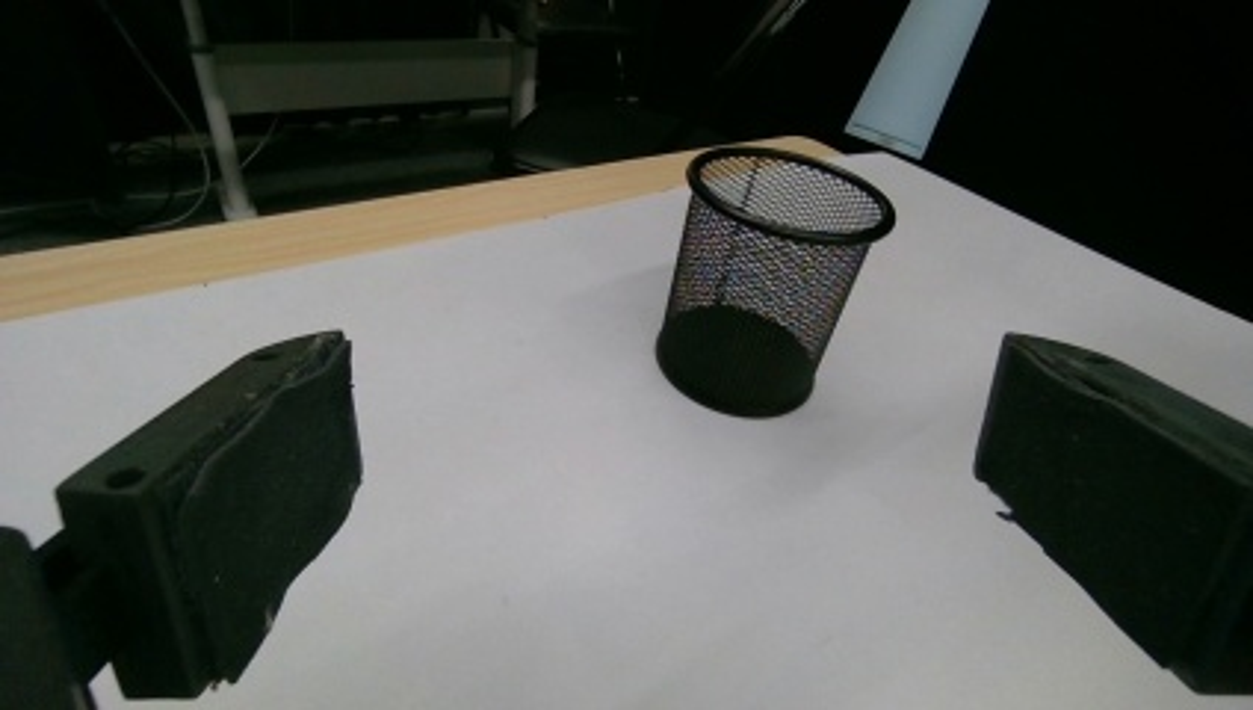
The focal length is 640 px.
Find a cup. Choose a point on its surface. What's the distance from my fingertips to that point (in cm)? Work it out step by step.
Where the fingertips would meet: pixel (683, 366), depth ≈ 11.2 cm
Cup: pixel (799, 244), depth ≈ 24.8 cm
Ahead = object depth - fingertip depth = 24.8 - 11.2 = 13.6 cm
Right of the fingertips ≈ 5.7 cm
Down from the fingertips ≈ -4.5 cm
Total distance = sqrt(ahead^2 + right^2 + down^2) = sqrt(13.6^2 + 5.7^2 + (-4.5)^2) = 15.4 cm
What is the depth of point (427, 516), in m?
0.238
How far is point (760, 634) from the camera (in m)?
0.221
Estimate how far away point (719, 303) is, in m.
0.278
